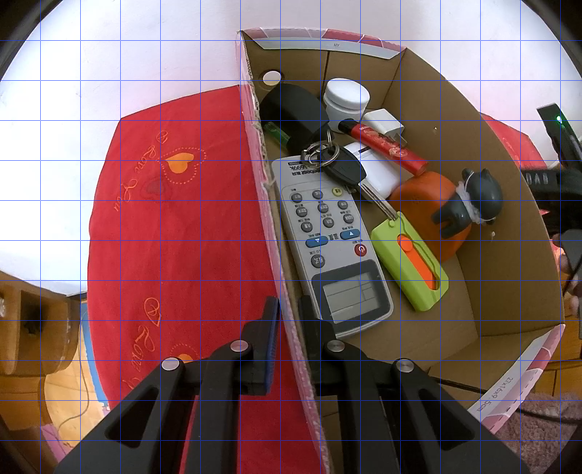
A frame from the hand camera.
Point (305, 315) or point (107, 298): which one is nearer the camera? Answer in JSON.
{"estimate": "point (305, 315)"}
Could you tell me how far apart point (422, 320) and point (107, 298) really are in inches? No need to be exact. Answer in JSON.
{"estimate_in": 11}
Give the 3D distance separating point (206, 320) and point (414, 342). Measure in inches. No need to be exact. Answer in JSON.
{"estimate_in": 7}
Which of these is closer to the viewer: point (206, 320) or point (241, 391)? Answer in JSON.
{"estimate": "point (241, 391)"}
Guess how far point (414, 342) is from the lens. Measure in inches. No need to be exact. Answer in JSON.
{"estimate_in": 6}
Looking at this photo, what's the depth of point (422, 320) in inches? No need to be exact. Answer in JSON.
{"estimate_in": 6}
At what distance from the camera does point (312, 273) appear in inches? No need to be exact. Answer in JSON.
{"estimate_in": 6}
